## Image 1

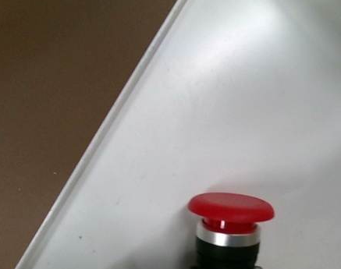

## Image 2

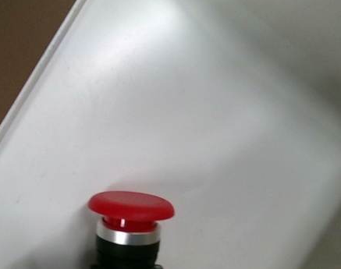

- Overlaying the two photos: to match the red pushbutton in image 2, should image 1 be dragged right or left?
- Left
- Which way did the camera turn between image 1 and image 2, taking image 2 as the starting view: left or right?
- Left
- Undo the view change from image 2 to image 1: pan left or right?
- Right
